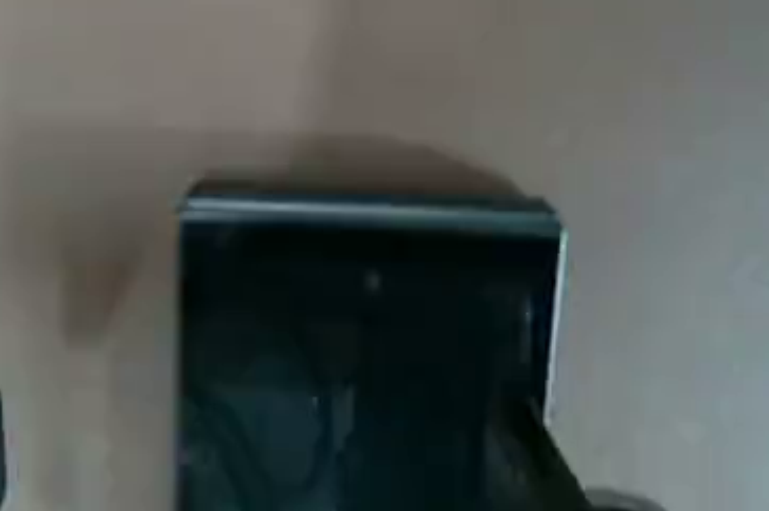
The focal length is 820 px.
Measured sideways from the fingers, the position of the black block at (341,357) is 17 mm to the right.
